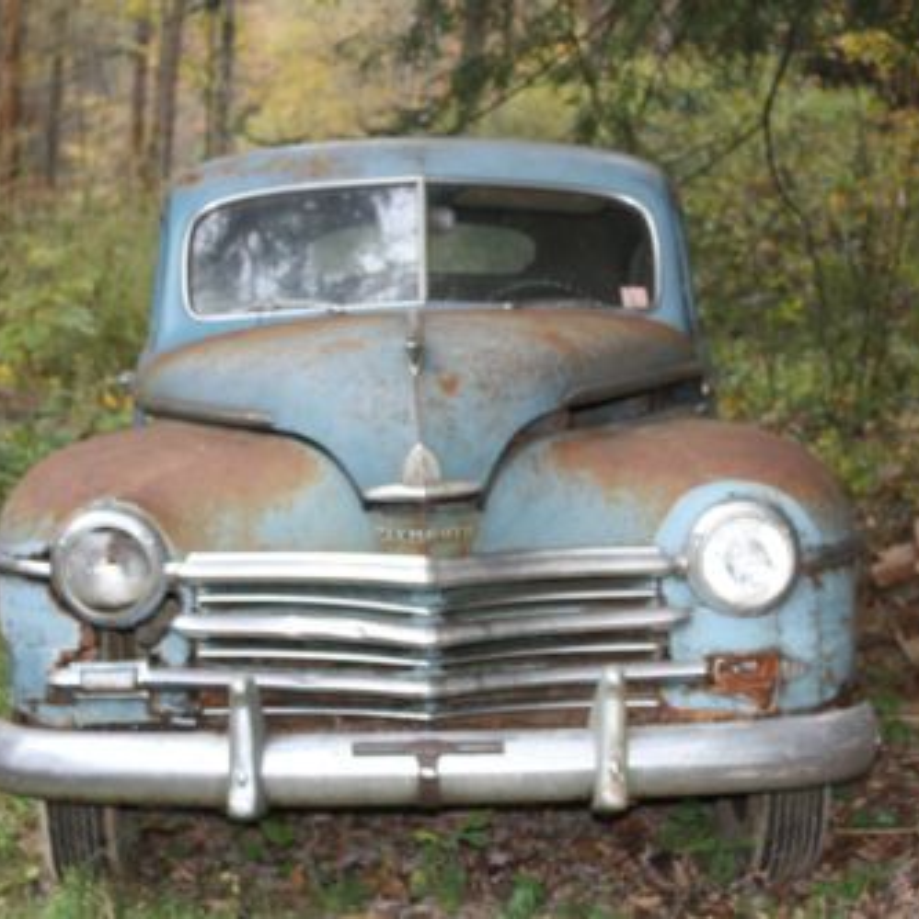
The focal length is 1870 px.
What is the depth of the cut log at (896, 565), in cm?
681.6
